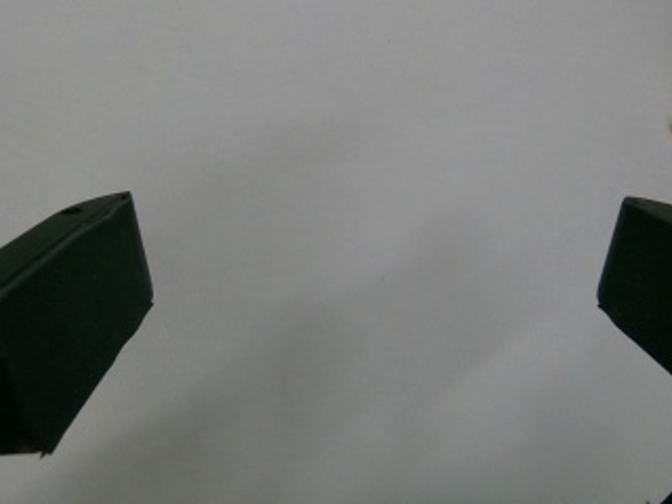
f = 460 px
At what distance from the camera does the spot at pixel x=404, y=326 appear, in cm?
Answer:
14.8 cm
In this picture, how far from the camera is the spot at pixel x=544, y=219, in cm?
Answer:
17.0 cm
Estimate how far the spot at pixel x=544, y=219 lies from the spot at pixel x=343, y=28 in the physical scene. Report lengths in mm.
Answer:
123 mm
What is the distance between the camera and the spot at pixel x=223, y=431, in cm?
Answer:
13.1 cm
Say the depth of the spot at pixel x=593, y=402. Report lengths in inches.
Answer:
5.6 in
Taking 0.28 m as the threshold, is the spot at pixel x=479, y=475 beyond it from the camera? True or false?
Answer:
false
